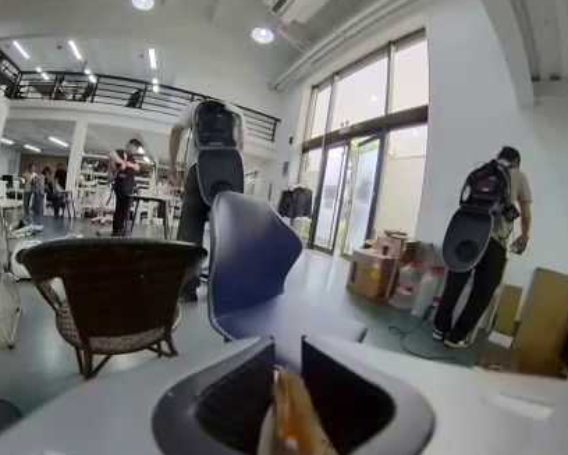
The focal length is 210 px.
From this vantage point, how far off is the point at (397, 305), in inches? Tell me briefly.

Seen from the camera, the point at (397, 305) lies at a depth of 77.6 inches.

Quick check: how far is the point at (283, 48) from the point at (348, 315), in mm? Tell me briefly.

A string stretched from the point at (283, 48) to the point at (348, 315) would measure 6303 millimeters.

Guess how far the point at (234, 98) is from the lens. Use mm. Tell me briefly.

In this image, the depth of the point at (234, 98) is roughly 5096 millimeters.

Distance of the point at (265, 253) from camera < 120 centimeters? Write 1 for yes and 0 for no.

1

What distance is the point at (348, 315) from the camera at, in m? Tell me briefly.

In this image, the depth of the point at (348, 315) is roughly 1.697 meters.

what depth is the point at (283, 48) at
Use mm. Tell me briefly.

Measured from the camera, the point at (283, 48) is 4649 millimeters away.

